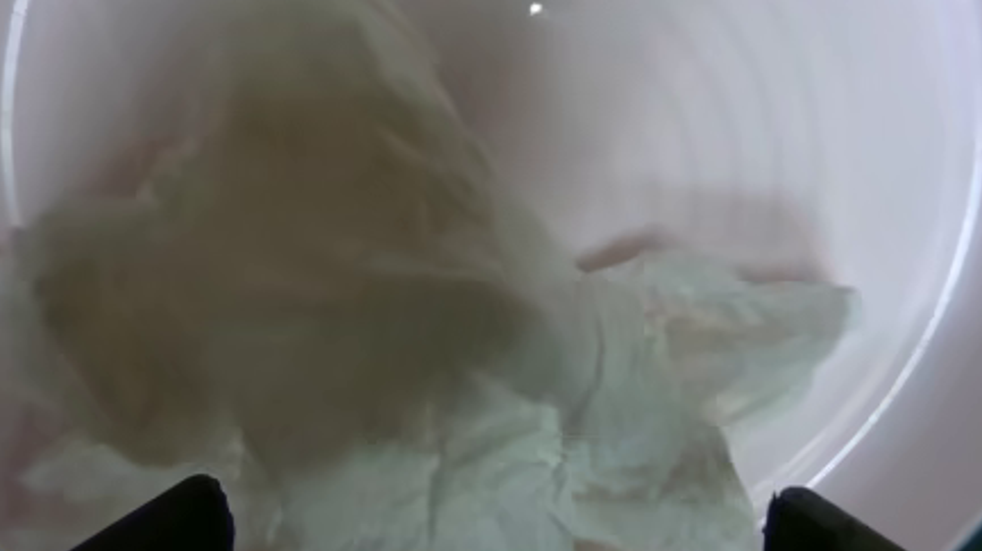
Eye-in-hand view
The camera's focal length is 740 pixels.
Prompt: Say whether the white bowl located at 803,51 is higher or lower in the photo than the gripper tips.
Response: higher

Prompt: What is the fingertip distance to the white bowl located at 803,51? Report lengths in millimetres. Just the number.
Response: 88

